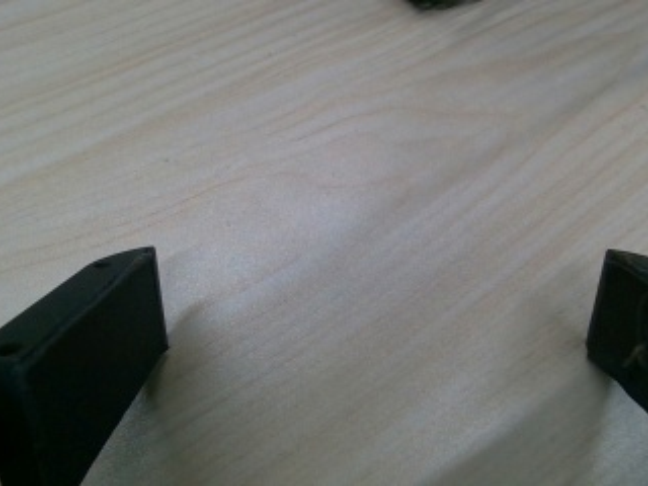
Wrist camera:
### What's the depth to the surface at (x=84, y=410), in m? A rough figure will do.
0.07 meters

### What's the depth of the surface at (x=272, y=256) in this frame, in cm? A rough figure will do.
11 centimeters

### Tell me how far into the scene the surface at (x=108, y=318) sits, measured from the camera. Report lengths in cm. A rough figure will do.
7 centimeters

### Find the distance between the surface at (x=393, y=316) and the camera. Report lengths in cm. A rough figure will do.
10 centimeters

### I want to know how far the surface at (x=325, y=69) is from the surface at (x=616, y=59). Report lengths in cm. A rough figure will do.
9 centimeters

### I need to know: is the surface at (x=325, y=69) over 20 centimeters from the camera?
No

